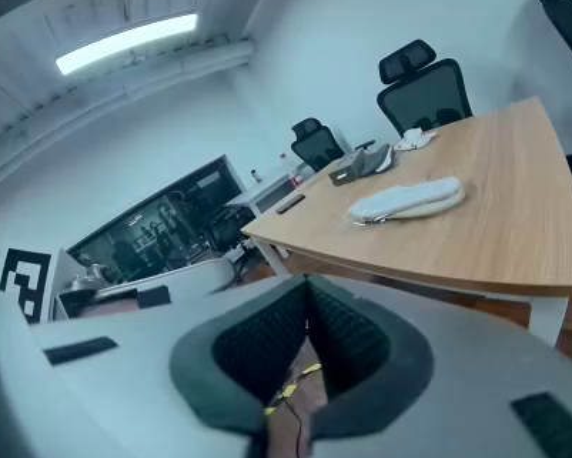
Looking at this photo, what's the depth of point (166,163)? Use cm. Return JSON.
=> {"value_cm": 256}
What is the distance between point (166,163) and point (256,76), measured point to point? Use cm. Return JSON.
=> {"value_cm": 171}
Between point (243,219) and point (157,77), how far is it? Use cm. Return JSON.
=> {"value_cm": 187}
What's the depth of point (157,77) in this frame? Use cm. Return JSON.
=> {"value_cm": 180}
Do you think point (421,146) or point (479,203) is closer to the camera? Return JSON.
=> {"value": "point (479,203)"}
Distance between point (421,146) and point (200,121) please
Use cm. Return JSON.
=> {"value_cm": 285}
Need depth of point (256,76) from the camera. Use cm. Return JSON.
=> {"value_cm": 249}
